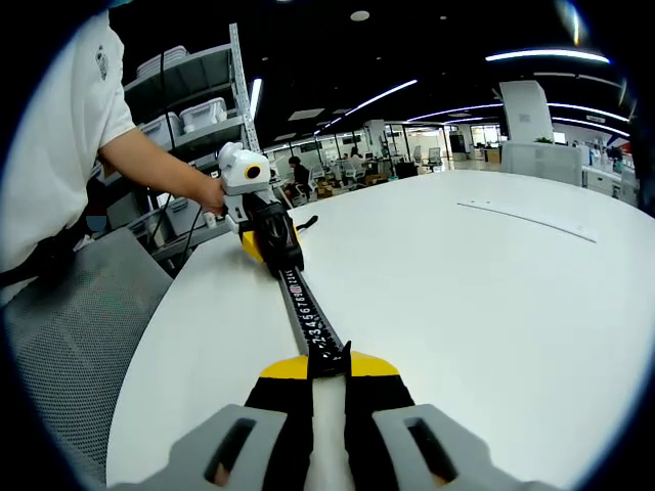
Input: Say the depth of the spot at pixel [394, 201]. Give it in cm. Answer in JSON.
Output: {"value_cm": 48.7}
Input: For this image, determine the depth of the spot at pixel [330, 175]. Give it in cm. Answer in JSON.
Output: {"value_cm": 538.0}
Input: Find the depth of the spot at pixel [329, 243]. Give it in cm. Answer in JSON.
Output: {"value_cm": 32.6}
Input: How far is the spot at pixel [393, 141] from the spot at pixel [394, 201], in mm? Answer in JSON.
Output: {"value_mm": 5615}
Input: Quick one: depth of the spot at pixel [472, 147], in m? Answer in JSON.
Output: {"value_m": 4.635}
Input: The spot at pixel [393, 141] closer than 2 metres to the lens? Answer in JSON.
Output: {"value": false}
